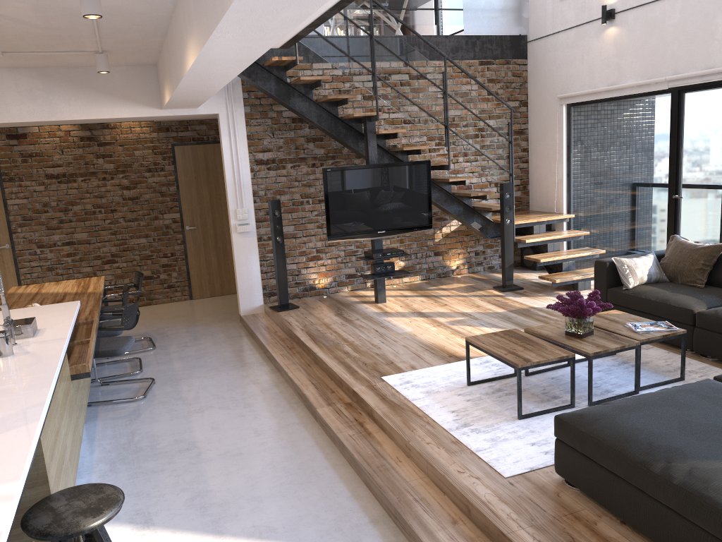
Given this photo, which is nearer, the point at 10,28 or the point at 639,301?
the point at 10,28

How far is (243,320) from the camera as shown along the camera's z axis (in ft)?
23.1

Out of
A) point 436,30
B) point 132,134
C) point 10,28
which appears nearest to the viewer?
point 10,28

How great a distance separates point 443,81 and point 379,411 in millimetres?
3939

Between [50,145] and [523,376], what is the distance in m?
6.48

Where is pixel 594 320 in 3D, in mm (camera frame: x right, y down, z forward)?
(1670, 282, 4480)

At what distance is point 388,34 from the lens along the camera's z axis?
627 cm

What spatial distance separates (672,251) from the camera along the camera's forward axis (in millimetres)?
5385

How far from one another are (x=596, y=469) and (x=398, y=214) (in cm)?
422

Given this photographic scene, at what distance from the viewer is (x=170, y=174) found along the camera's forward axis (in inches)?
328

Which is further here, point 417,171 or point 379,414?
point 417,171

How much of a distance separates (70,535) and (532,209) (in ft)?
23.5

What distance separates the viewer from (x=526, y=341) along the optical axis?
411 centimetres

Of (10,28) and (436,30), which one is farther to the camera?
(436,30)

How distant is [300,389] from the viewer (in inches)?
189

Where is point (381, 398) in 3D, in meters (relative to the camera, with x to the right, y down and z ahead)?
(0.14, 0.80, 4.25)

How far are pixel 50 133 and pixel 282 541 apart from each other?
6606mm

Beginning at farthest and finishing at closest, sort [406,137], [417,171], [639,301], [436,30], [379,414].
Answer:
[436,30]
[406,137]
[417,171]
[639,301]
[379,414]

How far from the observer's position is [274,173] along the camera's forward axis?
7062mm

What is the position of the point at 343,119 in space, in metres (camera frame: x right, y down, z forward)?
(-0.18, -1.72, 6.69)

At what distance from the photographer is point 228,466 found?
12.7 ft

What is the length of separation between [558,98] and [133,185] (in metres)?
5.47

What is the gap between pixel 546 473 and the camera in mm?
3142
